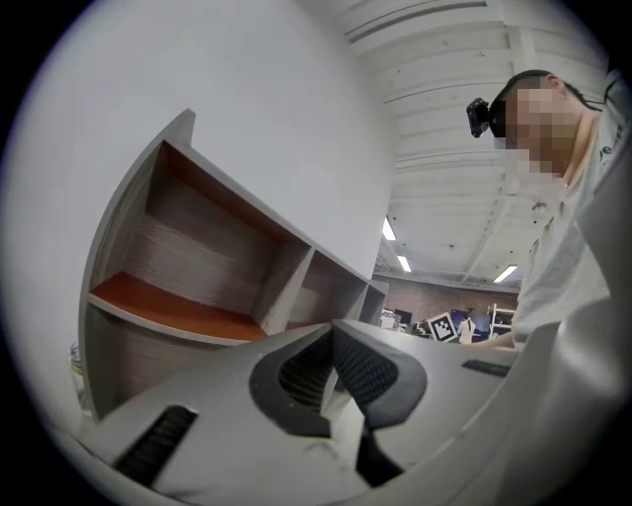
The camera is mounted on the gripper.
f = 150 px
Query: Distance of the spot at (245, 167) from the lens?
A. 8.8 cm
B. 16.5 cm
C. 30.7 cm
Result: C. 30.7 cm
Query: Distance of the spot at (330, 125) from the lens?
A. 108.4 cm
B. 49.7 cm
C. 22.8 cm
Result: B. 49.7 cm
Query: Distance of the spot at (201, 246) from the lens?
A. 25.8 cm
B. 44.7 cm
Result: A. 25.8 cm
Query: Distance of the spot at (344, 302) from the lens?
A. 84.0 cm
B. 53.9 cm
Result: B. 53.9 cm
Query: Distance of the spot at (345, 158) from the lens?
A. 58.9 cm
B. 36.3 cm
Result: A. 58.9 cm
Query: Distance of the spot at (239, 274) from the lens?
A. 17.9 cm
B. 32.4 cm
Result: B. 32.4 cm
